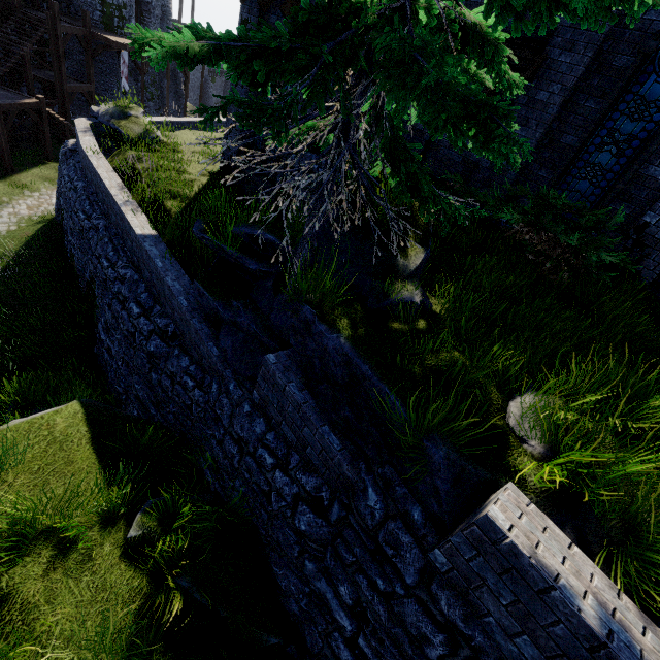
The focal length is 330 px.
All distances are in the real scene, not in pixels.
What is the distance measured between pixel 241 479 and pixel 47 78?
29187 millimetres

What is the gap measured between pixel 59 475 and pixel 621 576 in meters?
6.99

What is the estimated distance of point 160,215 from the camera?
10.2 meters

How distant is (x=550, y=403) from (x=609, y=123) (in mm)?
7434

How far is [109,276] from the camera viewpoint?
352 inches

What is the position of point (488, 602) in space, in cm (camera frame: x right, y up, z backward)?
(131, -226, -273)

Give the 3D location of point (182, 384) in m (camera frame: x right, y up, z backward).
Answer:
(-2.98, -1.09, -6.64)

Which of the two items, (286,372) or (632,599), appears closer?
(632,599)

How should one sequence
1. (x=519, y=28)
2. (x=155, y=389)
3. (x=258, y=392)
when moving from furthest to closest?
(x=155, y=389)
(x=258, y=392)
(x=519, y=28)

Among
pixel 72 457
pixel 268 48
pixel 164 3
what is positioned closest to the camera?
pixel 268 48

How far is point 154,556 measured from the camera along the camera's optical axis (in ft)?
14.7

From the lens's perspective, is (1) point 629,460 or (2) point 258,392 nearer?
(1) point 629,460

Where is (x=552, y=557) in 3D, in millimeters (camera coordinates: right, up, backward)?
(1665, -1704, -2473)

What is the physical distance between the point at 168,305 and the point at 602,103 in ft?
34.5

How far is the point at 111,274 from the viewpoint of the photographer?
888 cm

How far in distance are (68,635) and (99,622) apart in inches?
13.1

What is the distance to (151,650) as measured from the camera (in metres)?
3.90

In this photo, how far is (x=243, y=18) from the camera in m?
10.5

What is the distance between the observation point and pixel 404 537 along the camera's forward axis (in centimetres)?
327

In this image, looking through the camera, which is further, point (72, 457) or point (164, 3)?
point (164, 3)

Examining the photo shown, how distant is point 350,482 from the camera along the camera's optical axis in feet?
12.4

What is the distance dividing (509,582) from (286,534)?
2718 millimetres

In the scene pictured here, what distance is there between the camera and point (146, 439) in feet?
20.2
